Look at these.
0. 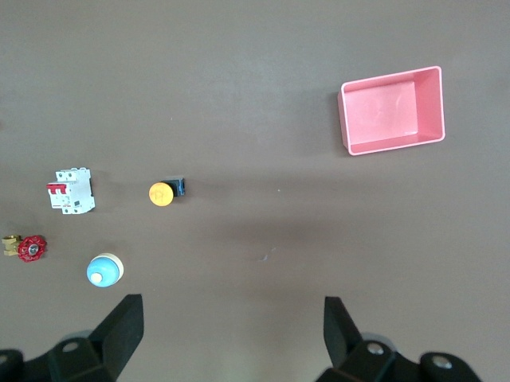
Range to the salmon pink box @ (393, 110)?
52.1 centimeters
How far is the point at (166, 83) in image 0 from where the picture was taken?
53.3 centimeters
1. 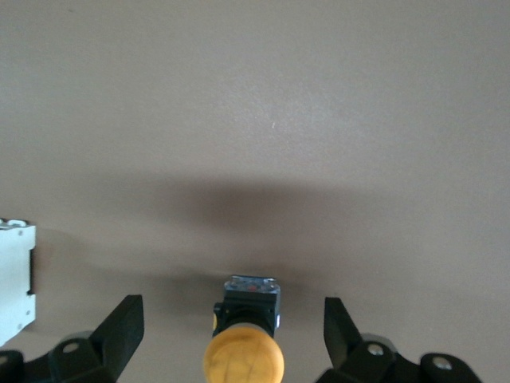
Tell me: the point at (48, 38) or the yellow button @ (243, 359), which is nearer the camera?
The yellow button @ (243, 359)
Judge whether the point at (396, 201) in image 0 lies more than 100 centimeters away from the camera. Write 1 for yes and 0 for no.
0
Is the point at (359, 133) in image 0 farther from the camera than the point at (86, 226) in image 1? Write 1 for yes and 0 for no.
1
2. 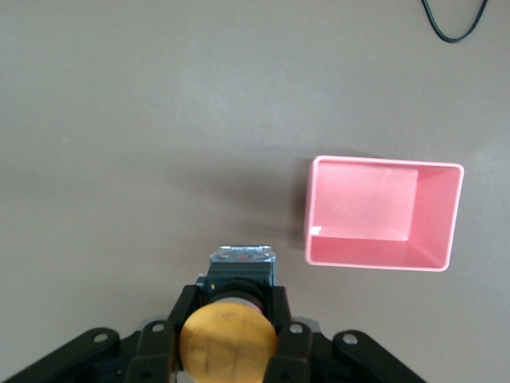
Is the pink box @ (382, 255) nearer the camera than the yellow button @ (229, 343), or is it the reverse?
The yellow button
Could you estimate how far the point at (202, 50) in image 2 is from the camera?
34.4 centimeters
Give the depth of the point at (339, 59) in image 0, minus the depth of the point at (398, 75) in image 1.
31.1 centimeters
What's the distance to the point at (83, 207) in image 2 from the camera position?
37.4 centimeters
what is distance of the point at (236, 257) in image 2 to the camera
18.0 centimeters
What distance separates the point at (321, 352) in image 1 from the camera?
22.5 centimeters
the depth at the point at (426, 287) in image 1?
21.6 centimeters
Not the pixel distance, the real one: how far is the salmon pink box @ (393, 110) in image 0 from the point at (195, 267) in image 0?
46.2 centimeters
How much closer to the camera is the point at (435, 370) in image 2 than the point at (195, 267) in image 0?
19.9 centimeters
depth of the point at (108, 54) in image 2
34.5 centimeters
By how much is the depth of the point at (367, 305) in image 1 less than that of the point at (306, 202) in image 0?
34.6 centimeters
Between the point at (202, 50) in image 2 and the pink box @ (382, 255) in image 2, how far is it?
30.2 centimeters
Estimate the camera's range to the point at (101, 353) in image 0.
11.2 centimeters
